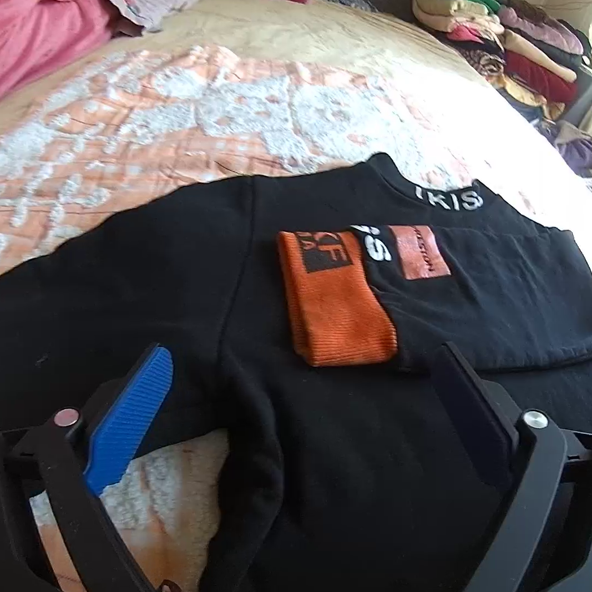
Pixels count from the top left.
Input: Is the lilac garment at column 553, row 39 closer to the image's right edge than to its left edge?
Output: yes
Input: Suppose the lilac garment at column 553, row 39 and a cup placed at the exact middle of the image trade positions. Which way does the lilac garment at column 553, row 39 travel, left or right?
Output: left
